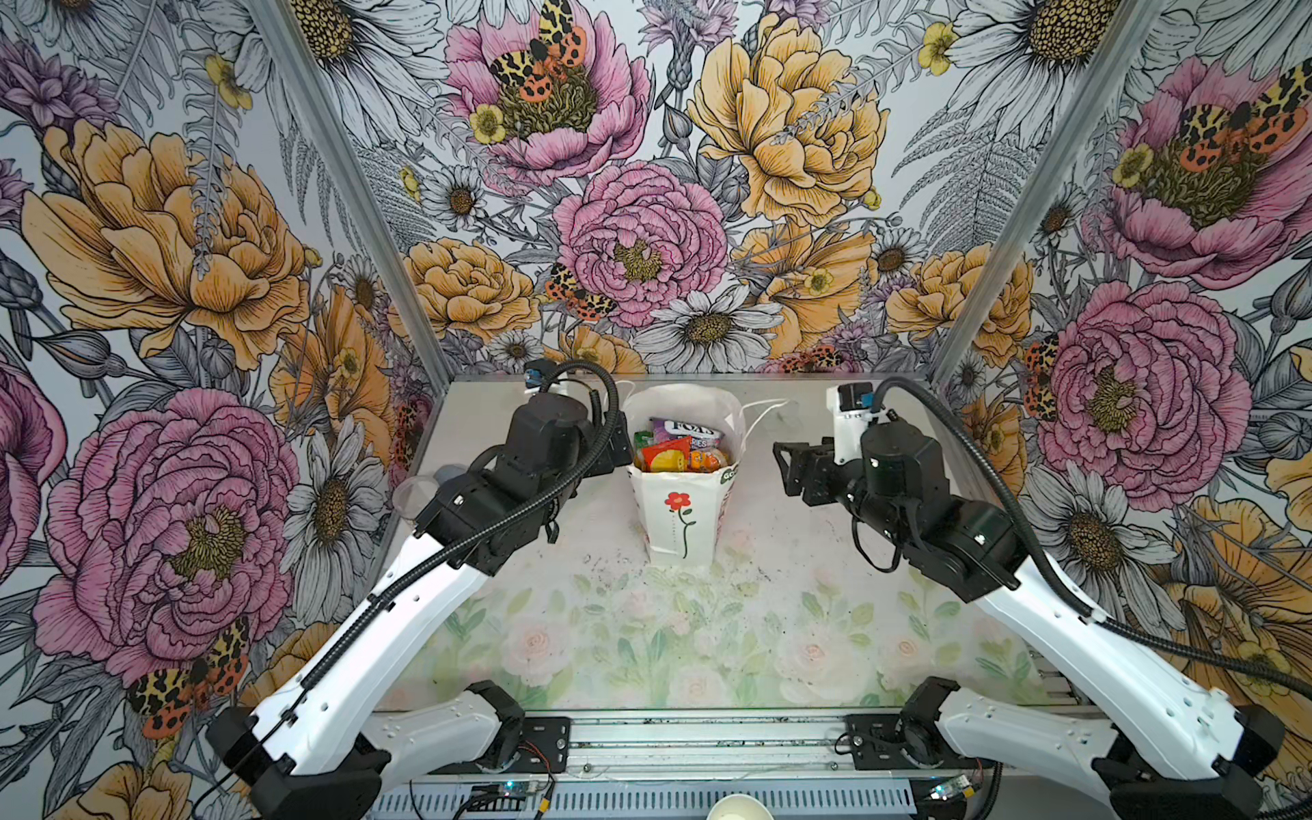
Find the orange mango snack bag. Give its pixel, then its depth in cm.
(700, 460), 82.6 cm
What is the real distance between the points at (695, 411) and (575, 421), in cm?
44.5
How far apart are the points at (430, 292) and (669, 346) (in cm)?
52.0
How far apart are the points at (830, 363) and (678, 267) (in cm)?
46.1
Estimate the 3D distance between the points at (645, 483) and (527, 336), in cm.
58.9
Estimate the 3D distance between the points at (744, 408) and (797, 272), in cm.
40.6
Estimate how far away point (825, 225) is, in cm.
98.8
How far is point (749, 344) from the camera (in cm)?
120.2
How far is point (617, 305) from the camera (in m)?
1.114
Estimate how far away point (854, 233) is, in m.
1.002
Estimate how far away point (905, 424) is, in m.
0.511
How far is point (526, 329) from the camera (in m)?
1.158
